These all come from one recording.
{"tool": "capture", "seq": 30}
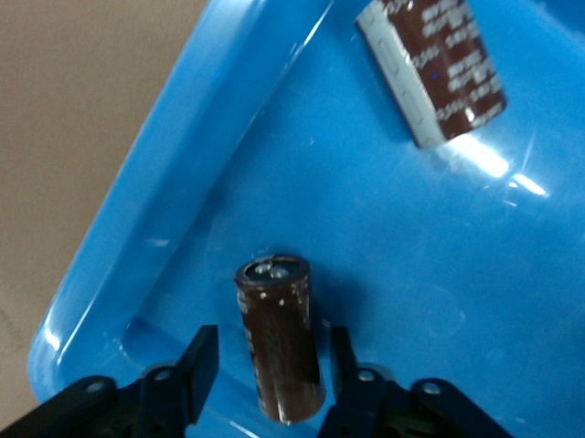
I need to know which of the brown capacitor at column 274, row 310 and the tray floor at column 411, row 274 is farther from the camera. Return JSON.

{"estimate": "tray floor"}

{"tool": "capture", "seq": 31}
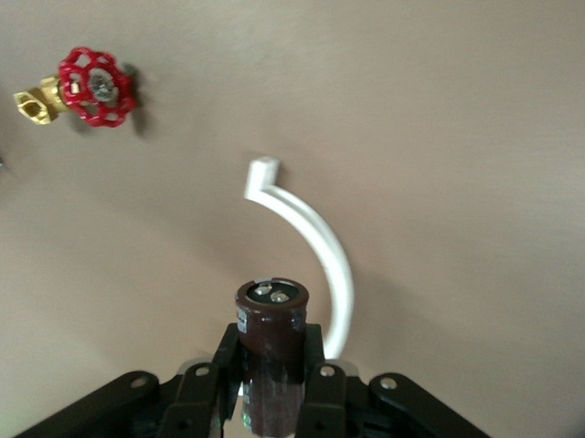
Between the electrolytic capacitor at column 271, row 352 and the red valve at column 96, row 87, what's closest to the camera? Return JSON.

{"estimate": "electrolytic capacitor"}

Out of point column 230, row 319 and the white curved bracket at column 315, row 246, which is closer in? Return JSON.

{"estimate": "white curved bracket at column 315, row 246"}

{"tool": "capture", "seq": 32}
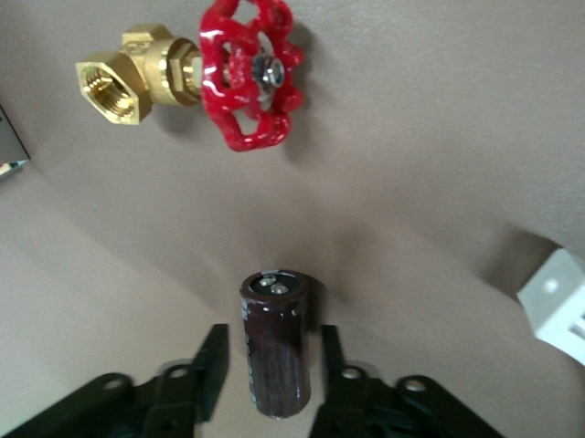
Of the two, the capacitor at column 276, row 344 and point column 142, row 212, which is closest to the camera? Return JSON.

{"estimate": "capacitor at column 276, row 344"}

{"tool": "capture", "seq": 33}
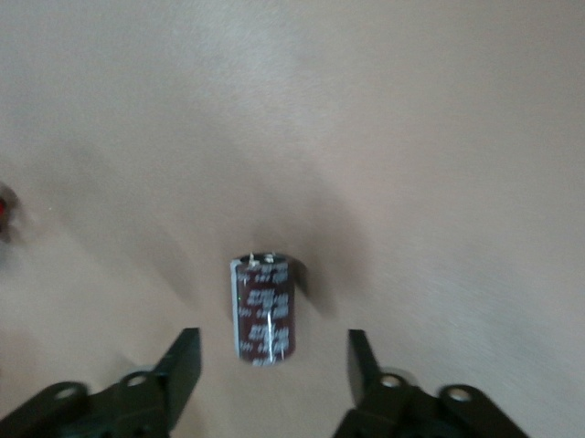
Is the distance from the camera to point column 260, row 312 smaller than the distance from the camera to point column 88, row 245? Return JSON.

{"estimate": true}

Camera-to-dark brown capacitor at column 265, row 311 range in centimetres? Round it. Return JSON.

{"estimate_cm": 15}

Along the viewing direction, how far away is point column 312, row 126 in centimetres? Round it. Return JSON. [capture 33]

{"estimate_cm": 17}

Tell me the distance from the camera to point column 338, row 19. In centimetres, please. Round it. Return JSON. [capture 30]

{"estimate_cm": 12}

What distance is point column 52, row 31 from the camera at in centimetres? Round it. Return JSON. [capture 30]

{"estimate_cm": 13}

